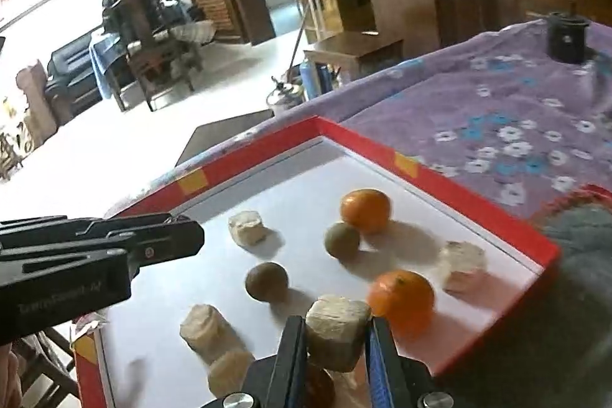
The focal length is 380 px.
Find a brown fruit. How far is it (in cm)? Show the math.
Pixel: (268, 279)
Opposite edges: (245, 279), (287, 284)
Apparent span = sqrt((287 - 245)^2 + (284 - 279)^2) = 42 px
True span: about 2.4 cm
Distance from the camera = focal length * true span / apparent span = 380 * 2.4 / 42 = 21.7 cm
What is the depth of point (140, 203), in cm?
30.5
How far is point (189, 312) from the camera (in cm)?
21.3
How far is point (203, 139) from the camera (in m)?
1.047
